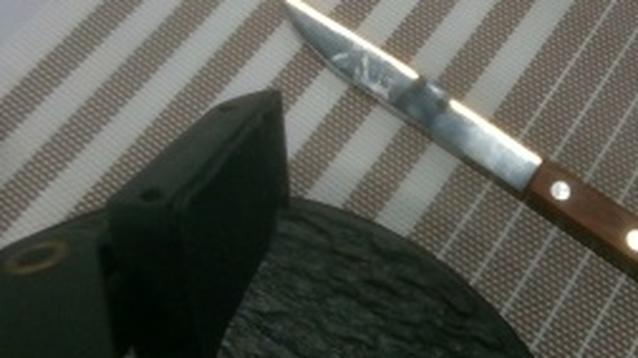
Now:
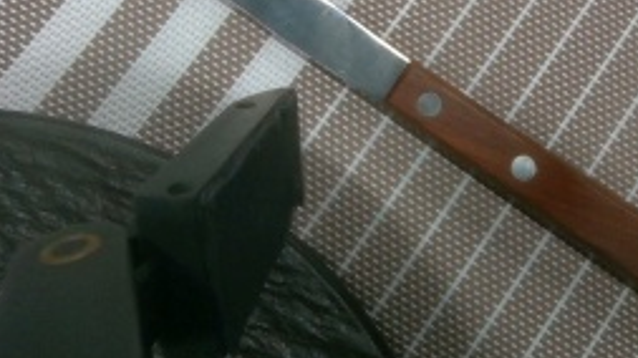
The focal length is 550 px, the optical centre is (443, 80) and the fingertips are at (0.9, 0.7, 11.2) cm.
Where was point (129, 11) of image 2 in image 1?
[329, 124]
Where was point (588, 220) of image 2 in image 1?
out of view
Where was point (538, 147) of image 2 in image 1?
out of view
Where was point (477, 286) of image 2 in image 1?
[605, 345]
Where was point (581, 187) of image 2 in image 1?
out of view
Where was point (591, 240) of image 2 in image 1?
out of view
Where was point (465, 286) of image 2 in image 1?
[593, 345]
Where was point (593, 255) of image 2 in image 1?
out of view
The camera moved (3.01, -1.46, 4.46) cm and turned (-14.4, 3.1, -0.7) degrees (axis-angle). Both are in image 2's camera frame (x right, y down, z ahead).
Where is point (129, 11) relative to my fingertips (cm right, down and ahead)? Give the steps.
In image 1: (329, 124)
Lens distortion: small
Corrected for the turn = (329, 124) rotated by (14.4, -3.1, 0.7) degrees = (296, -17)
Disparity in x = 296 - 129 = 167 px
Pixels from centre = 296 - 443 = -147 px
Depth = (focal length * move right - pixels from centre * move ahead) / disparity = (550 * 3.01 - (-147) * 4.46) / 167 = (1655.5 - (-655.62)) / 167 = 2311.12 / 167 = 13.8 cm
Right of the camera = (x - centre x) * depth / focal length = (129 - 443) * 13.8 / 550 = -7.9 cm
Down from the camera = (y - centre y) * depth / focal length = (11 - 80) * 13.8 / 550 = -1.7 cm
From the fingertips = (right, down, depth) - fingertips = (-7.9, -1.7, 13.8) - (0.9, 0.7, 11.2) = (-8.8, -2.4, 2.6) cm
Between the fingers? no
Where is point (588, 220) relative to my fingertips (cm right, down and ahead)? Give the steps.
In image 1: out of view, so can't triangulate
Estimated depth ≈ 13.1 cm
Right of the camera = (x - centre x) * depth / focal length = (588 - 443) * 13.1 / 550 = 3.5 cm
Down from the camera = (y - centre y) * depth / focal length = (220 - 80) * 13.1 / 550 = 3.3 cm
From the fingertips = (right, down, depth) - fingertips = (3.5, 3.3, 13.1) - (0.9, 0.7, 11.2) = (2.6, 2.6, 1.9) cm
Between the fingers? no
